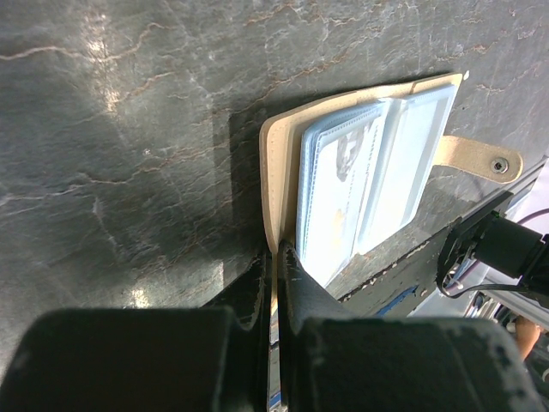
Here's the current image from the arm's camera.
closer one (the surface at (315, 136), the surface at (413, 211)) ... the surface at (315, 136)
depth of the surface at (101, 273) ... 102 mm
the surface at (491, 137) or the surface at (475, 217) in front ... the surface at (491, 137)
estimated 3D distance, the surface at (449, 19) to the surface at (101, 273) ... 194 mm
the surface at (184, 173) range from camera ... 106 mm
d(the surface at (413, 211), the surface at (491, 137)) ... 147 mm
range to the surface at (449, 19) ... 169 mm
